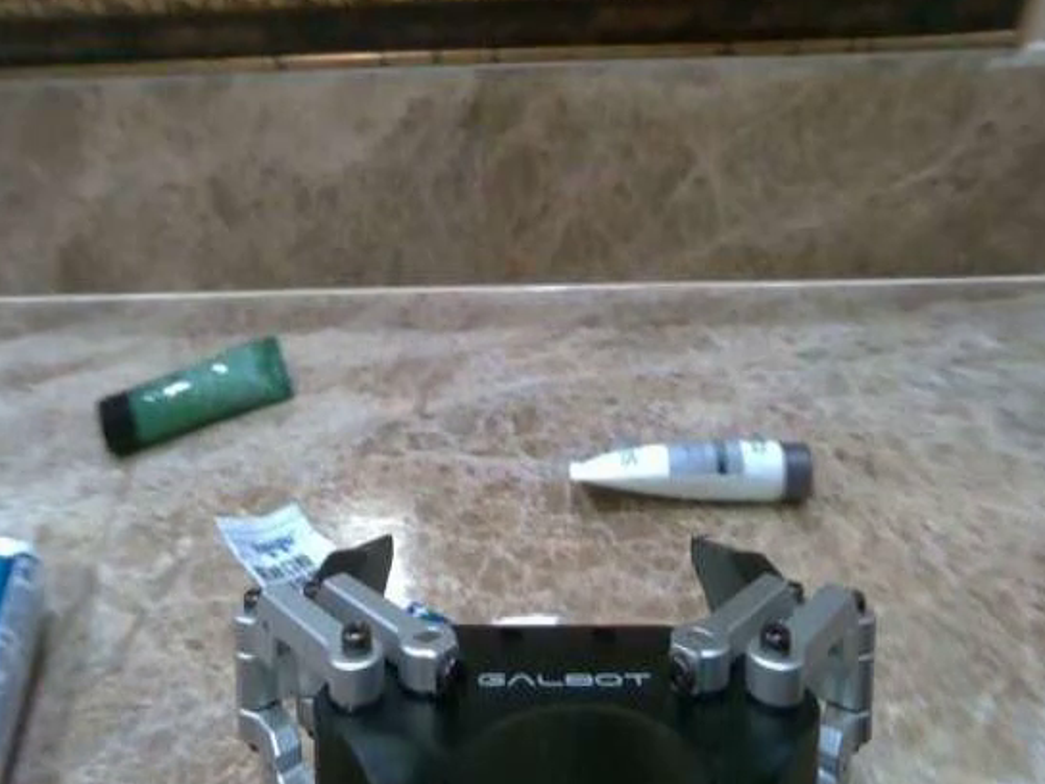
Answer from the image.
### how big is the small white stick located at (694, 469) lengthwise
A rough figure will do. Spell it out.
eleven centimetres

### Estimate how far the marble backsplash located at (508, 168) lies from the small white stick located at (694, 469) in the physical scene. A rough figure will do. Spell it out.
twenty-two centimetres

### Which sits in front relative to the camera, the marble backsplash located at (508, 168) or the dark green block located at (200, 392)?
the dark green block

